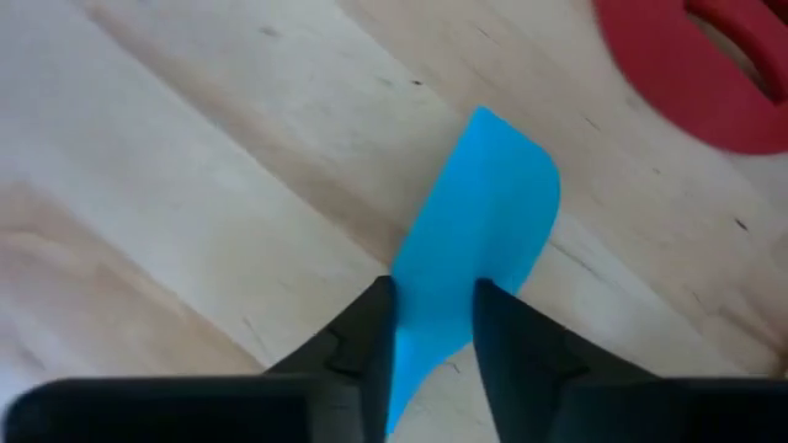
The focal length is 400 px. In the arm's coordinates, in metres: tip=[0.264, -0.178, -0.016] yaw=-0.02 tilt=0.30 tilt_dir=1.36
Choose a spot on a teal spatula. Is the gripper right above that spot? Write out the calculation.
Teal spatula: pixel (474, 240)
Spot straight below the gripper: (434, 294)
Offset right in the picture ≈ 0.010 m
Offset up in the picture ≈ 0.015 m
Picture right, in the arm's axes = (cos(yaw), sin(yaw)) = (cos(-0.02), sin(-0.02)) = (1.000, -0.020)
Picture up, in the arm's axes = (-sin(yaw), cos(yaw)) = (0.020, 1.000)
Move = offset right × picture right + offset up × picture up = 0.010 × (1.000, -0.020) + 0.015 × (0.020, 1.000) = (0.010, 0.015) m
Goal = tip + move = (0.264, -0.178) + (0.010, 0.015) = (0.274, -0.163) m
Length of the move = √(0.010² + 0.015²) = 0.018 m
Lined up (within 0.02 m)? 0.018 < 0.02, so yes
